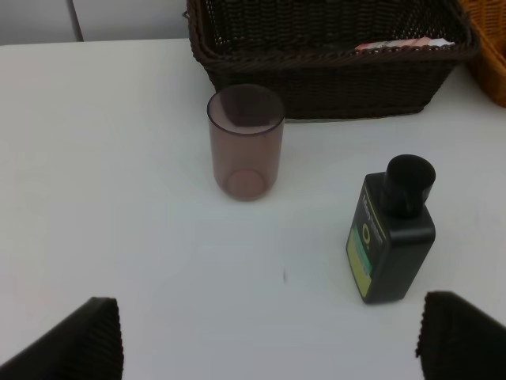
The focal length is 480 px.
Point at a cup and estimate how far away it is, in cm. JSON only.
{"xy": [246, 142], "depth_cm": 40.4}
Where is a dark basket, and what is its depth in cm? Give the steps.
Position in the image: (332, 88)
Edge pixels: (197, 60), (466, 60)
Size in pixels = 466 - 197 = 269 px
Physical size ≈ 26.8 cm
Distance from the camera = focal length · physical size / size in pixels = 480 · 26.8 / 269 = 47.8 cm
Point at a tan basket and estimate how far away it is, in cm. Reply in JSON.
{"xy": [492, 47], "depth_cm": 55.4}
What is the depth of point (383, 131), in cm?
54.5
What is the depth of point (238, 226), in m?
0.453
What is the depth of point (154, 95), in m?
0.569
